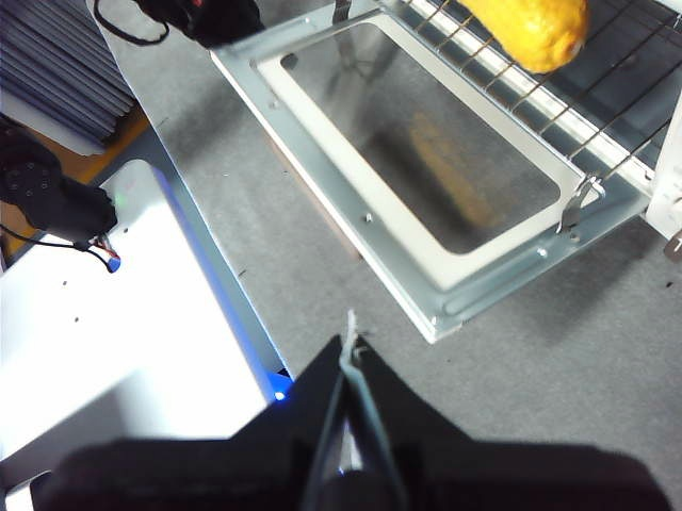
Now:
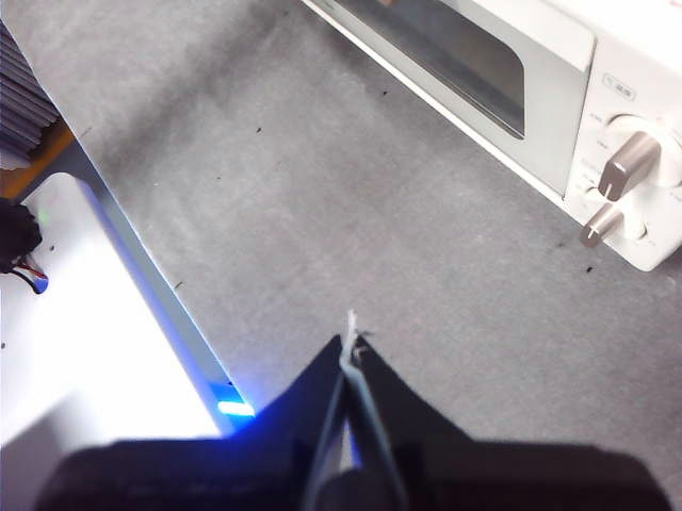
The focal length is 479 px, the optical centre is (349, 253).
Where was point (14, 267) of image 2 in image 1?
[90, 247]
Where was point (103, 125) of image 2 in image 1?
[179, 115]
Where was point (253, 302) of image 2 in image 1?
[312, 295]
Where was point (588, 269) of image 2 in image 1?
[668, 284]
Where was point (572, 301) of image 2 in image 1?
[648, 317]
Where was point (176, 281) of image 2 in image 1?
[240, 269]
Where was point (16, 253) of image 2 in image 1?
[93, 234]
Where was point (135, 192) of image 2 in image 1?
[206, 181]
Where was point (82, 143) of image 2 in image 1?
[158, 132]
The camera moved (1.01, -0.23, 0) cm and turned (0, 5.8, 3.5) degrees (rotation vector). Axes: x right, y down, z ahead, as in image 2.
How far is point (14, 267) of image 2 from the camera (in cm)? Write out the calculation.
In image 1: (90, 247)
Lens distortion: small
Without the rotation = (90, 247) rotated by (0, -5.8, -3.5) degrees = (24, 265)
Shift in x = 24 - 14 = 10 px
Pixels from centre = 24 - 349 = -325 px
Depth = (focal length * move right - pixels from centre * move ahead) / shift = (479 * 1.01 - (-325) * 0) / 10 = (483.79 - 0) / 10 = 483.79 / 10 = 48.4 cm
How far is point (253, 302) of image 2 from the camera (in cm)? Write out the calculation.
In image 1: (312, 295)
Lens distortion: small
Without the rotation = (312, 295) rotated by (0, -5.8, -3.5) degrees = (265, 299)
Shift in x = 265 - 253 = 12 px
Pixels from centre = 265 - 349 = -84 px
Depth = (focal length * move right - pixels from centre * move ahead) / shift = (479 * 1.01 - (-84) * 0) / 12 = (483.79 - 0) / 12 = 483.79 / 12 = 40.3 cm
